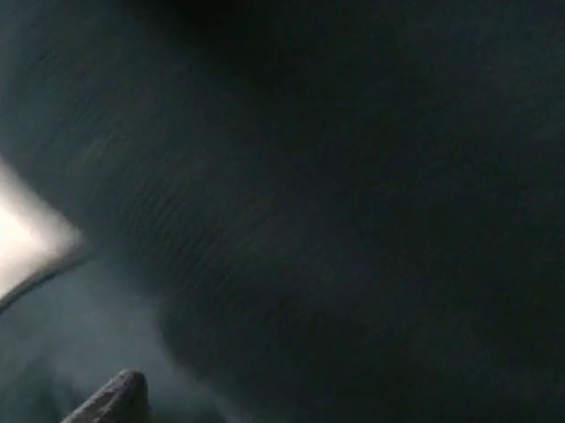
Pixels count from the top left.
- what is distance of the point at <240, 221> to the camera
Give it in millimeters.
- 87 millimeters
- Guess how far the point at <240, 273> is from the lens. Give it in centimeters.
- 8.7 centimeters
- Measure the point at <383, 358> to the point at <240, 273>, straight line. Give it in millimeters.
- 20 millimeters
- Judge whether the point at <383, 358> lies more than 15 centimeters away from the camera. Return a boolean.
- false
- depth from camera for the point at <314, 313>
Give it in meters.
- 0.086 meters
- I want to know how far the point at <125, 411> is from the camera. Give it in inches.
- 4.4 inches
